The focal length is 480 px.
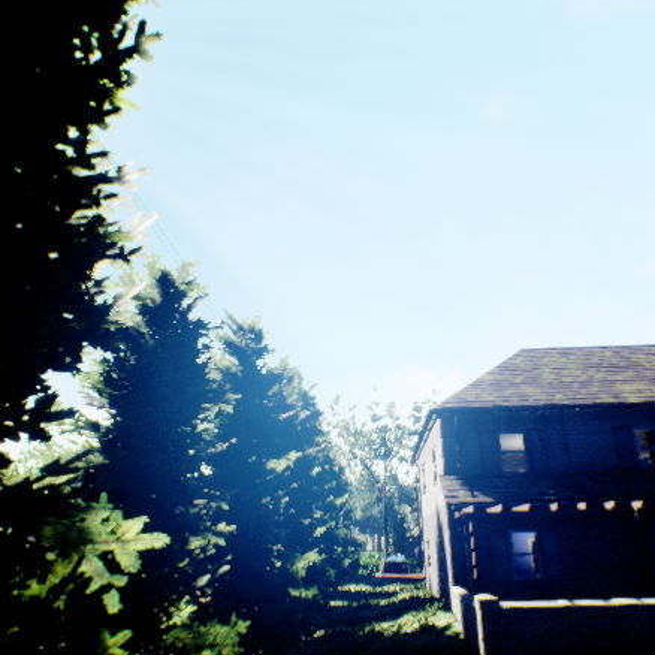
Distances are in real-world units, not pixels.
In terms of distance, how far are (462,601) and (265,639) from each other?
5.58 metres

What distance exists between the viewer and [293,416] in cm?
1965

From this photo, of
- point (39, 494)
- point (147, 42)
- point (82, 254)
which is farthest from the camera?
point (147, 42)

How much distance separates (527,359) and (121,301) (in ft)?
67.1

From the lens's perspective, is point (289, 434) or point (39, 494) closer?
point (39, 494)

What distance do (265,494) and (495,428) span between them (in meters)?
9.09

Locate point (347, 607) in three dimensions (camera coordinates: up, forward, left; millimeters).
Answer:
(-13390, 21684, -982)

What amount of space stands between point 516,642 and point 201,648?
23.3ft

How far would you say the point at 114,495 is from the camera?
7662 mm

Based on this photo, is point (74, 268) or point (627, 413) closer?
point (74, 268)

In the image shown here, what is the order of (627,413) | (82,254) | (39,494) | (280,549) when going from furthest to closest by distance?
1. (627,413)
2. (280,549)
3. (82,254)
4. (39,494)

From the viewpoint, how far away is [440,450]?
1744cm

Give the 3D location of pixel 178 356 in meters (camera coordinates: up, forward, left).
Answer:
(-0.59, 8.93, 2.65)

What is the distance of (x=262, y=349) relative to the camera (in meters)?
15.5

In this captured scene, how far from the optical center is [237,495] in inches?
537

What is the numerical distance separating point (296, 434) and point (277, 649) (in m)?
8.59

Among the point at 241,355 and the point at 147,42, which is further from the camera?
the point at 241,355

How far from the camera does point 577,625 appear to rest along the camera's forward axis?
1015 cm

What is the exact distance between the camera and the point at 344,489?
129ft

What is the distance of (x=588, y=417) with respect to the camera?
16972mm

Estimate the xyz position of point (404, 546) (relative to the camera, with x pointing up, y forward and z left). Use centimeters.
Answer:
(-2641, 5462, -927)

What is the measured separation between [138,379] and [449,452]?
1201cm

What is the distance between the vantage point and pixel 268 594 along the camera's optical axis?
1275 centimetres
